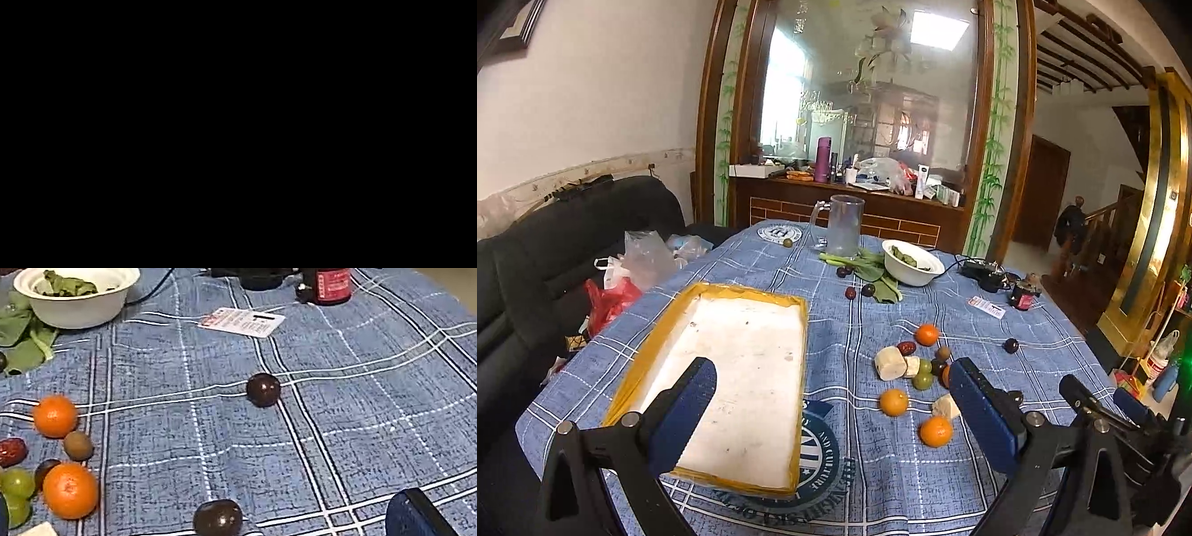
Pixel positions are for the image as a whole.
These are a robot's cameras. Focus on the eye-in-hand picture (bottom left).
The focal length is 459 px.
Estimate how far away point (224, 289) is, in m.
0.579
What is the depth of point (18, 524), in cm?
27.1
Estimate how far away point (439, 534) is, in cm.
8.0
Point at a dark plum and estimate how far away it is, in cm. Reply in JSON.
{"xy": [217, 520], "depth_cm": 24.3}
